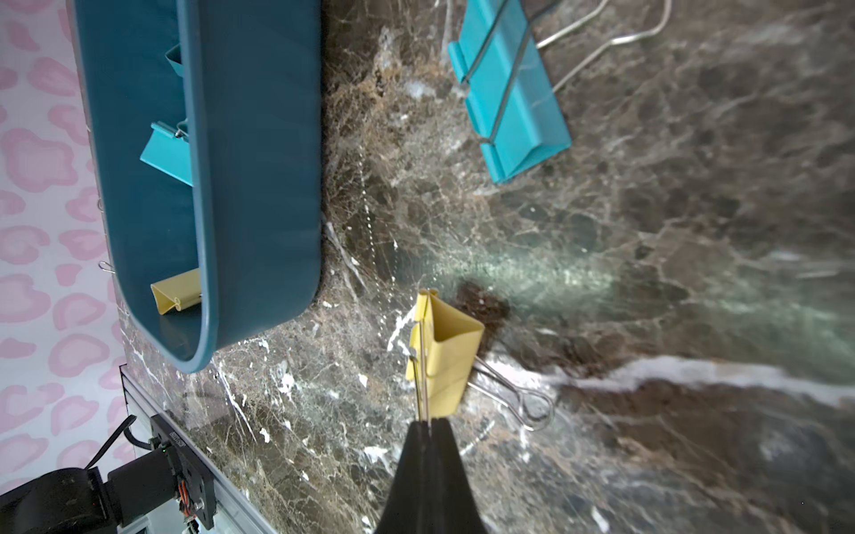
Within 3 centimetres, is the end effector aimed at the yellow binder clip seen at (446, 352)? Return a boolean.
true
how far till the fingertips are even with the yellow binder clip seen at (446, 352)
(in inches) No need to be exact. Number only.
1
